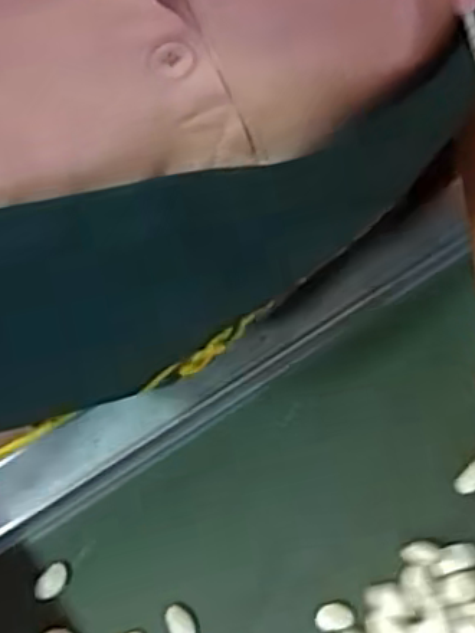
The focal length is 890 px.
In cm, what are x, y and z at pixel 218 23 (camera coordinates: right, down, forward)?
(-0.5, -7.4, 21.9)

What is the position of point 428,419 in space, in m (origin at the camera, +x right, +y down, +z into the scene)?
(0.100, 0.053, 0.466)

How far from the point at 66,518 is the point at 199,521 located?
0.066 meters

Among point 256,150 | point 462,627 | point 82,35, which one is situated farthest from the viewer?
point 462,627

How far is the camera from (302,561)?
0.461m

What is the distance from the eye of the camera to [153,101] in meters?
0.229

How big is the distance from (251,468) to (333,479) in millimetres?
42

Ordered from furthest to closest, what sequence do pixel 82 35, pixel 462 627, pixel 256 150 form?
pixel 462 627, pixel 256 150, pixel 82 35

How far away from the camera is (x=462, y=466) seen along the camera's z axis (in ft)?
1.523

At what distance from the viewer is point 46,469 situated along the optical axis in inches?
18.92

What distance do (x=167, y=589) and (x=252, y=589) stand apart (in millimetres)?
42

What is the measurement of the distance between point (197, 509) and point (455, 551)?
131 millimetres

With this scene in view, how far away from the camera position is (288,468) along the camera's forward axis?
1.536 ft

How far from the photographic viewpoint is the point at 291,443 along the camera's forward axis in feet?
1.541

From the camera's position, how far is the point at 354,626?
17.80 inches

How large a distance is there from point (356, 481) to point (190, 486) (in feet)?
0.277

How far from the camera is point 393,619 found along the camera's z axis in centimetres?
45.0

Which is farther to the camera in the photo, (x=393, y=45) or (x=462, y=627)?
(x=462, y=627)

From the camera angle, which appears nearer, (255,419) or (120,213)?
(120,213)

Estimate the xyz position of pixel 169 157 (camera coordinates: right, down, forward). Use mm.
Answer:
(-19, -43, 241)

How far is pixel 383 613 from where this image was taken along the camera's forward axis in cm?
45.2

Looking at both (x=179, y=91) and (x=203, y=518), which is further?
(x=203, y=518)

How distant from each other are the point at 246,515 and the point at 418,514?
87mm
